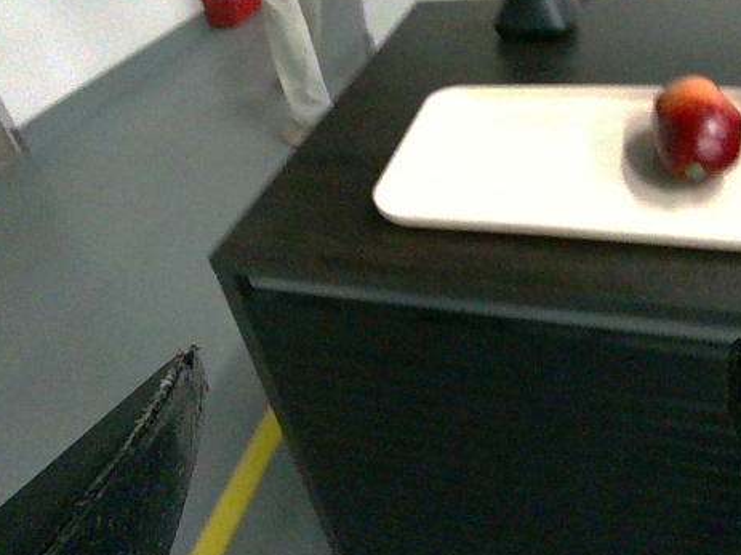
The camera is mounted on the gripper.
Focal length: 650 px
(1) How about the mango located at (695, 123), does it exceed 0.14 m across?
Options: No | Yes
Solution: No
